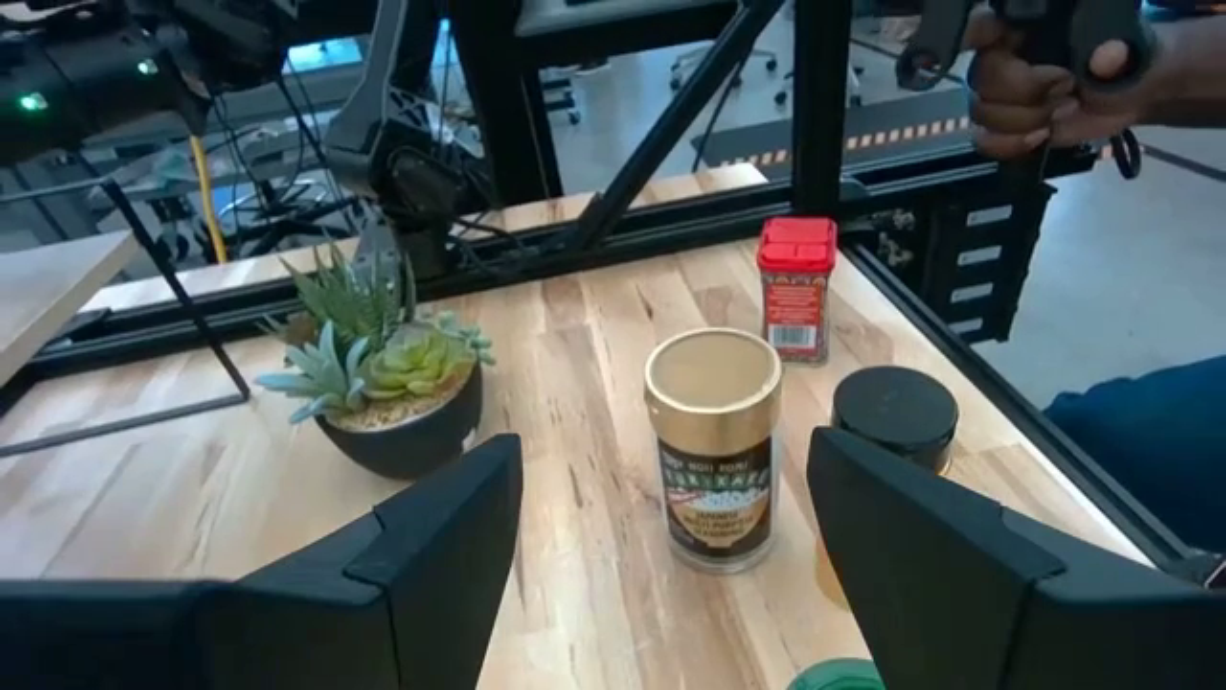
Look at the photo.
Flicking between left and right images of a stereo camera here, which would appear to jump less: the black-topped jar near [895, 409] or the red-topped jar near [797, 246]?
the red-topped jar
For a time-of-flight sensor at the lens, would the red-topped jar near [797, 246] or the black-topped jar near [895, 409] return its echo later? Answer the red-topped jar near [797, 246] or the black-topped jar near [895, 409].
the red-topped jar
